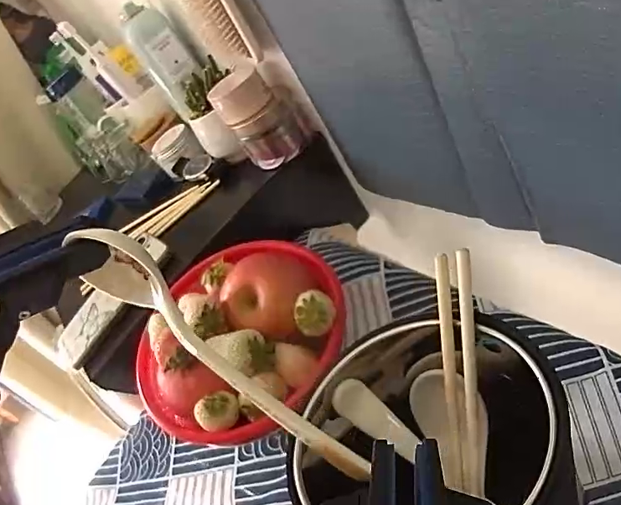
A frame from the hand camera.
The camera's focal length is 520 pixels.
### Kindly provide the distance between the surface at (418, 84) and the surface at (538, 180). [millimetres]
The estimated distance from the surface at (538, 180) to the surface at (418, 84) is 110 millimeters.

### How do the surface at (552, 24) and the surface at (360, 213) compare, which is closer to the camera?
Comparing the surface at (552, 24) and the surface at (360, 213), the smaller distance from the camera belongs to the surface at (552, 24).

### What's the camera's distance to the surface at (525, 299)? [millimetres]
From the viewpoint of this photo, the surface at (525, 299) is 360 millimeters away.

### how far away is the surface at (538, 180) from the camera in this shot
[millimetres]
The photo places the surface at (538, 180) at a depth of 332 millimeters.

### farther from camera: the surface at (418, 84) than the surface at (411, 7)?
yep

